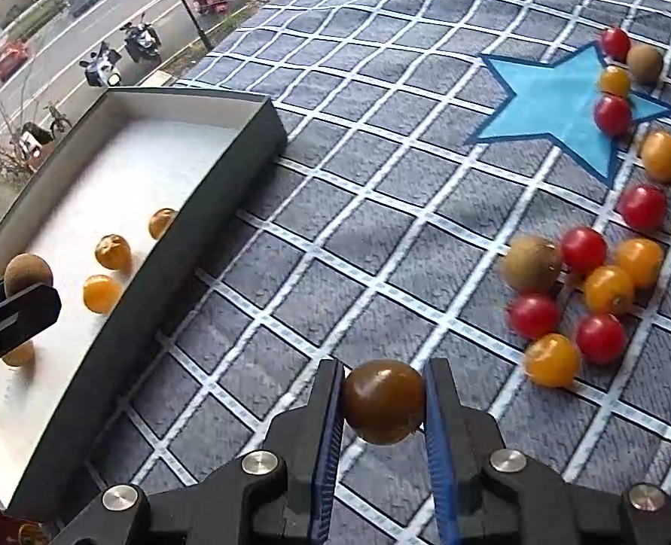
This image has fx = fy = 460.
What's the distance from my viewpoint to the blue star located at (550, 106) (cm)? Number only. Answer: 23.7
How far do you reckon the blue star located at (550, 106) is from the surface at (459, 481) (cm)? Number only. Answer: 23.6
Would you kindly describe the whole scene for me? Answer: A two-fingered gripper is holding a small, round, brownish-orange fruit over a dark grey cloth with a pale grid pattern. On the right, red, orange and brownish round fruits lie near and on a blue star shape, while a shallow tray on the left holds a few more orange and brownish ones. A road with parked motorbikes can be seen in the upper left background.
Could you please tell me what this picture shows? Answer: A gripper holds a small brownish-orange fruit that looks like a cherry tomato above a grey checked cloth, with more small round fruits and a shallow tray nearby.
